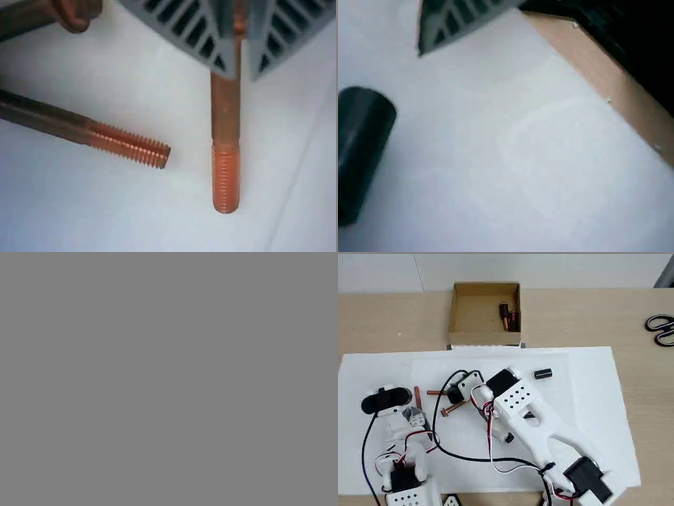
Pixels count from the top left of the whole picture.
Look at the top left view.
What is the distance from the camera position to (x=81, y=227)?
0.141 metres

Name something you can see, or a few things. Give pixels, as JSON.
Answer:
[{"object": "copper bolt", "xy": [225, 158]}]

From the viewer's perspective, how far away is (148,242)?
0.471ft

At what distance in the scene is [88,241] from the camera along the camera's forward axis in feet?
0.459
